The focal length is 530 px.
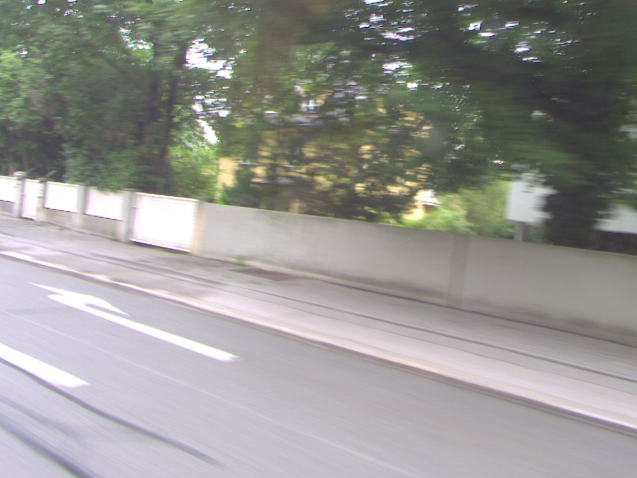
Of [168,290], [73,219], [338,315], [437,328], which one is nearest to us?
[437,328]

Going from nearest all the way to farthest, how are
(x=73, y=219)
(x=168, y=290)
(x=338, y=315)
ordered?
(x=338, y=315) < (x=168, y=290) < (x=73, y=219)

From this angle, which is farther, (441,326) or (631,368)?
(441,326)

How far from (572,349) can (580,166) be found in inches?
117

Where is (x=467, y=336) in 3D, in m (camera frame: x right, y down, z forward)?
(2.26, 1.43, 7.78)

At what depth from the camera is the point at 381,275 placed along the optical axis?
37.0ft

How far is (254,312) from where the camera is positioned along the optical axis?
8.62m

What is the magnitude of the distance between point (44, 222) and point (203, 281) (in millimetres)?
11914

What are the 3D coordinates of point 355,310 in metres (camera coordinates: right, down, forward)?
(0.66, 1.20, 9.16)

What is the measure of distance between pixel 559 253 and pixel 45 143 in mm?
22338

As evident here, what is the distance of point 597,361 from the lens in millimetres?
6865

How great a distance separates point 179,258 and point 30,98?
26.2ft

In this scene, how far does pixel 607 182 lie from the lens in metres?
9.29

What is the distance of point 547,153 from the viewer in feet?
23.8

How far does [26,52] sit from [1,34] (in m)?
11.5

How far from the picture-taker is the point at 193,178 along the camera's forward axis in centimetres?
2150

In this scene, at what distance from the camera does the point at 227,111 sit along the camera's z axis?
14505 millimetres

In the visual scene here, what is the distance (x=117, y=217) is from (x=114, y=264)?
575 cm

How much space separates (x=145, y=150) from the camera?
16.9 m

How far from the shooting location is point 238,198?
50.4 ft

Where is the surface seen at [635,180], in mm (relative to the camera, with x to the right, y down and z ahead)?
(6344, -1145, 9770)

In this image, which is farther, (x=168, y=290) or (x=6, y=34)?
(x=6, y=34)
